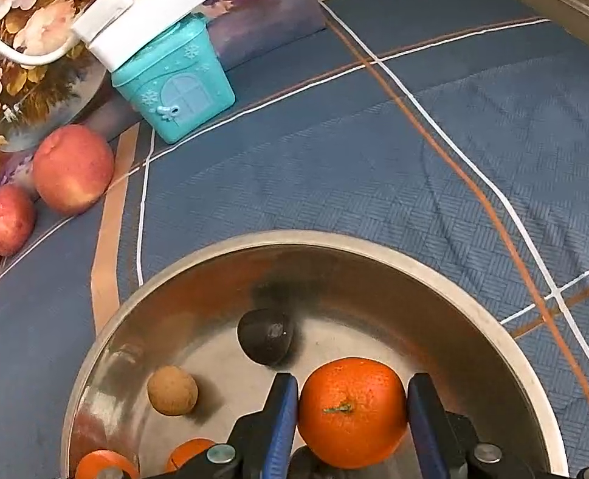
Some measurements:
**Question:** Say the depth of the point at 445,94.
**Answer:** ~22.4 cm

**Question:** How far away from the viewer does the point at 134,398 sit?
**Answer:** ~17.6 cm

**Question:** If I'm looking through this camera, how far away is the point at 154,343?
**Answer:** ~18.1 cm

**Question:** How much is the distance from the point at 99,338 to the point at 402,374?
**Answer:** ~15.3 cm

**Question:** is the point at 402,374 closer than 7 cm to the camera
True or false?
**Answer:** false

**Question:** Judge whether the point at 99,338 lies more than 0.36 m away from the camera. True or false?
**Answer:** false

